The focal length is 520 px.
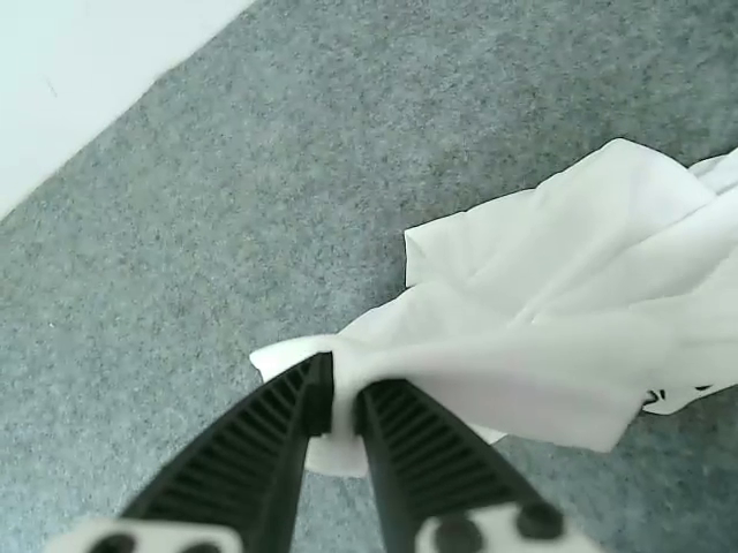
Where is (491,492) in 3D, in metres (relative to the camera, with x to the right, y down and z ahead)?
(0.020, 0.034, 0.084)

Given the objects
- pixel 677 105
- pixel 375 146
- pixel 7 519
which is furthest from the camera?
pixel 7 519

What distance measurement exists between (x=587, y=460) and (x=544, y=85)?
210mm

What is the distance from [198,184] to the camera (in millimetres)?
394

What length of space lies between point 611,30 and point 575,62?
0.086 ft

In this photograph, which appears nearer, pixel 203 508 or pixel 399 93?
pixel 203 508

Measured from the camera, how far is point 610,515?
25.2 cm

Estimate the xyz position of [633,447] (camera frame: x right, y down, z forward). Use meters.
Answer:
(0.130, 0.083, 0.254)

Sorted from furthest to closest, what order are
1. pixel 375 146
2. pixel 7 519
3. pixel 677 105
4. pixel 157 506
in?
pixel 7 519 > pixel 375 146 > pixel 677 105 > pixel 157 506

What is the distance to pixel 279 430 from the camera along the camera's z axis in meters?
0.102

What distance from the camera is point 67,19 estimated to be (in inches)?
14.95

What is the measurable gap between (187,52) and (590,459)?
0.413 m

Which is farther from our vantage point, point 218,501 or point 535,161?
point 535,161

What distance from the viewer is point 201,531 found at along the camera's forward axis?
74 millimetres

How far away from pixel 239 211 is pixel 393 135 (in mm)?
123

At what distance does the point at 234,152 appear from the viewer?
38.7 centimetres

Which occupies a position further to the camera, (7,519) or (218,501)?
(7,519)

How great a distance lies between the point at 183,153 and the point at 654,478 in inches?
14.73

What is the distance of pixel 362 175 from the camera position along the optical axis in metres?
0.343

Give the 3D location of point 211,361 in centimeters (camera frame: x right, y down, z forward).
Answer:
(-10.6, 5.7, 35.6)

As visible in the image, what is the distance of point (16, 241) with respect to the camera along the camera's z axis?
462mm

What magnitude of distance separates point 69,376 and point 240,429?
0.368 metres

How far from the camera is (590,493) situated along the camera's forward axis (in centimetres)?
25.7
